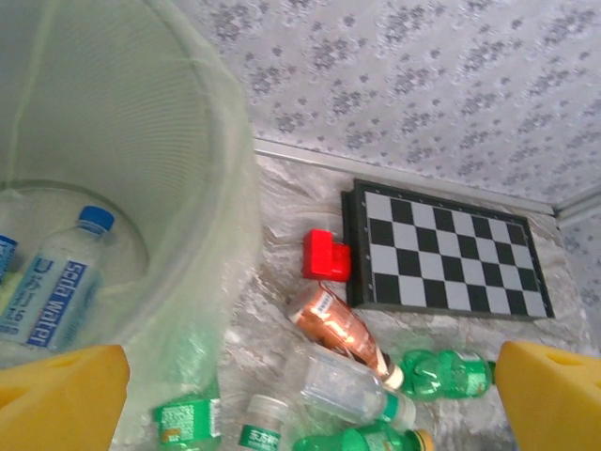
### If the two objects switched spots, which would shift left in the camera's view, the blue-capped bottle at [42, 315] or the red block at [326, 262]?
the red block

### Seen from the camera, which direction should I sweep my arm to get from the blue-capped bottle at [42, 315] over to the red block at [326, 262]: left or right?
right

